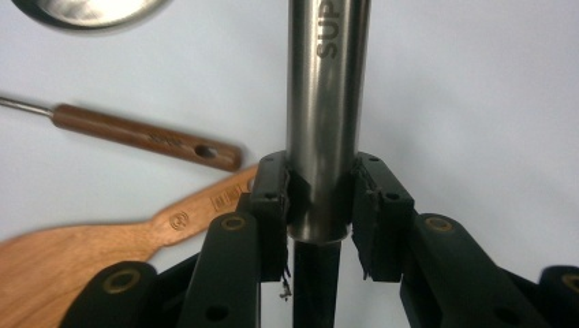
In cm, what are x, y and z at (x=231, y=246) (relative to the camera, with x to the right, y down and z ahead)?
(-1.2, 1.8, 6.4)

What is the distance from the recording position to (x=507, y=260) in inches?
7.70

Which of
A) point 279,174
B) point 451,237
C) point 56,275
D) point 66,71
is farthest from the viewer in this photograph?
point 66,71

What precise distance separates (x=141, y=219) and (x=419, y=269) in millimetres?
184

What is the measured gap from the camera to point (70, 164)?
0.664 ft

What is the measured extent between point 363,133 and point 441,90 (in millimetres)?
65

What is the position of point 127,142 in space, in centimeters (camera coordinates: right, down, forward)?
(-10.5, -1.4, 19.3)

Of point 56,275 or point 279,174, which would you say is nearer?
point 279,174

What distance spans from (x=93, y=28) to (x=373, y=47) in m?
0.20

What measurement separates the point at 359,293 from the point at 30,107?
0.26 m

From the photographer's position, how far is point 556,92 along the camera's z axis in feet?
0.69

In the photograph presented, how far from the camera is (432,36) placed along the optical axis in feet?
0.71

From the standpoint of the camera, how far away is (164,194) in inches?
7.86

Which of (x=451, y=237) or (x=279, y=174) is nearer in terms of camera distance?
(x=451, y=237)

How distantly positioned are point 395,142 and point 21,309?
0.872ft

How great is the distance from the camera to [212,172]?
0.662ft

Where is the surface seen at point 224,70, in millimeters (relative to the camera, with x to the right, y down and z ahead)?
(-46, -66, 211)

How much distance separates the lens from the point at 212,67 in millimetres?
212

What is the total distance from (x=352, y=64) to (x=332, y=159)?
28 mm

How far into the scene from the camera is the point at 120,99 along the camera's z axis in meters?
0.21

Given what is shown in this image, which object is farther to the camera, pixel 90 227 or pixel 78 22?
pixel 78 22

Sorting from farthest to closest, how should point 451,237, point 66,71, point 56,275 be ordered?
1. point 66,71
2. point 56,275
3. point 451,237

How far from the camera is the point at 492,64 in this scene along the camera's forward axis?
0.21 m
